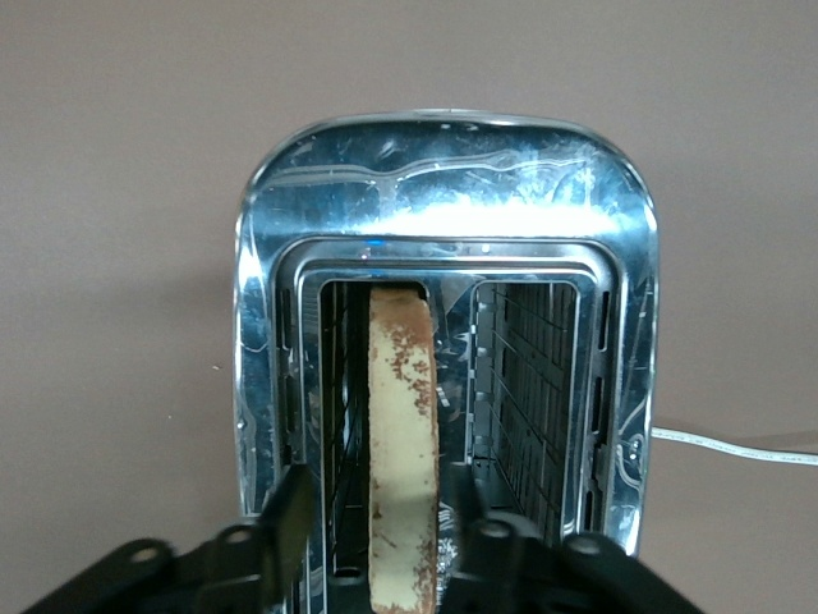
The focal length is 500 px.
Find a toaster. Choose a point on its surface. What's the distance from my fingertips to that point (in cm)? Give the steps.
Where the fingertips would meet: at (379, 489), depth: about 16.4 cm
Toaster: at (518, 220), depth: about 16.3 cm
Ahead = object depth - fingertip depth = 16.3 - 16.4 = -0.1 cm
Right of the fingertips: about 4.6 cm
Down from the fingertips: about -8.9 cm
Distance = sqrt(ahead^2 + right^2 + down^2) = sqrt((-0.1)^2 + 4.6^2 + (-8.9)^2) = 10.0 cm
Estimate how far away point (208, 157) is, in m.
0.328
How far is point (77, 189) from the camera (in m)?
0.328
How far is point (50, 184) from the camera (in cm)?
32.7
